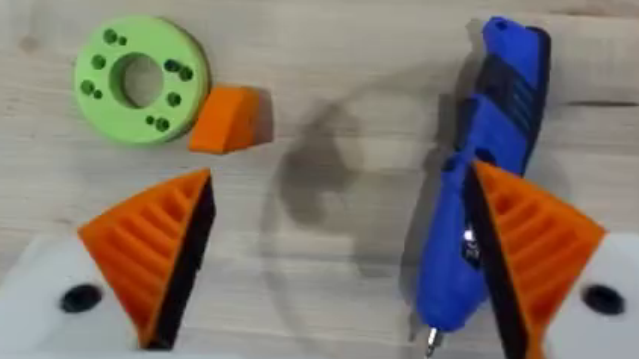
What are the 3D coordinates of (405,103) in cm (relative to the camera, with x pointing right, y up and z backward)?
(5.9, 5.3, -38.1)

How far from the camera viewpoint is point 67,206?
407mm

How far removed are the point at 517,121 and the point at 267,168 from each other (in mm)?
170

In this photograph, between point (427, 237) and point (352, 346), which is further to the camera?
point (352, 346)

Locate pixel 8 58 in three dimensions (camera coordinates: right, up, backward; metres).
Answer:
(-0.224, 0.088, -0.397)

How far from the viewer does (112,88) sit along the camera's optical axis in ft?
1.240

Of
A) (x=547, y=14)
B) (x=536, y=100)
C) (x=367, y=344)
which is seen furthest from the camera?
(x=367, y=344)

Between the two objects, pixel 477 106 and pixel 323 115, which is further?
pixel 323 115

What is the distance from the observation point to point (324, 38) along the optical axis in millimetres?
380

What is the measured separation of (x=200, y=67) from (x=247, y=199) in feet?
0.320

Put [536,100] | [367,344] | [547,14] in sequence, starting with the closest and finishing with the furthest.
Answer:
[536,100], [547,14], [367,344]

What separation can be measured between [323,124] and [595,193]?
193 mm

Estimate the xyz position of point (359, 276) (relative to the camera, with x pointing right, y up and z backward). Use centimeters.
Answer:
(2.9, -6.9, -39.7)

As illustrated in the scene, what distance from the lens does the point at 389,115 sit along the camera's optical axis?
15.07 inches

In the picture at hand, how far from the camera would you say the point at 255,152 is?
0.392 m

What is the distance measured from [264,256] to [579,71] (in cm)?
25.3

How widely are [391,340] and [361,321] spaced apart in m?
0.025

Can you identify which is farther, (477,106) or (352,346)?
(352,346)

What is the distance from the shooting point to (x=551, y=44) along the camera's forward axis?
37.0cm

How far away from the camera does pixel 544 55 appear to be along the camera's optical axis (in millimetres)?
339

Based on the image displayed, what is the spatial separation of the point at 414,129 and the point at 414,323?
138 millimetres

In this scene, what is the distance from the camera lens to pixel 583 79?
371 mm

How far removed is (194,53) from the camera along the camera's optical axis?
14.63 inches
